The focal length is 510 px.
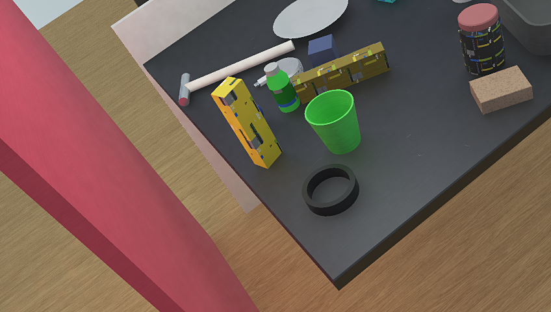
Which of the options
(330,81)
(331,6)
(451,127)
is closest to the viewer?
(451,127)

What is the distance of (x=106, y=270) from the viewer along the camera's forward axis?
211.9 centimetres

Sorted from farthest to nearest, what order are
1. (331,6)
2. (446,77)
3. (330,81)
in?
(331,6), (330,81), (446,77)

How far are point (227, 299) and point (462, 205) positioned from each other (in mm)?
904

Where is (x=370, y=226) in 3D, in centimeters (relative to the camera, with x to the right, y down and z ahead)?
(14.7, 11.0, 79.3)

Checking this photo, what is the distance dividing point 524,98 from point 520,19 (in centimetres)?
16.0

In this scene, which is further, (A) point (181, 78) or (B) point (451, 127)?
(A) point (181, 78)

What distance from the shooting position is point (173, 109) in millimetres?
1656

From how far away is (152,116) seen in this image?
9.323 feet

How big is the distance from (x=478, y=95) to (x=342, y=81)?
0.29 meters

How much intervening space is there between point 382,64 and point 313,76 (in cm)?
14.0

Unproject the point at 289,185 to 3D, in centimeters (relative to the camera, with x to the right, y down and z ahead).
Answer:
(2.5, 5.4, 92.8)

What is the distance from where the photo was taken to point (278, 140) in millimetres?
1030

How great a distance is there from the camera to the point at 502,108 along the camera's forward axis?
0.85 meters

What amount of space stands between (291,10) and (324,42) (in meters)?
0.30

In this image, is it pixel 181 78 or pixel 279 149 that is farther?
pixel 181 78

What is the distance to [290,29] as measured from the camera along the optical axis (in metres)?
1.31

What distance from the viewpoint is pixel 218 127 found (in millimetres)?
1148

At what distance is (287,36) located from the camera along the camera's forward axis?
1.27 metres

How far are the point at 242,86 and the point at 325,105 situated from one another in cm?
16.1

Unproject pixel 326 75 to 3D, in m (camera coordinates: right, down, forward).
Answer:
(0.104, -0.164, 1.035)

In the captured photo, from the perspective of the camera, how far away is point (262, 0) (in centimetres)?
151.0

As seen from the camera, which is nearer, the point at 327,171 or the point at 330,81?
the point at 327,171
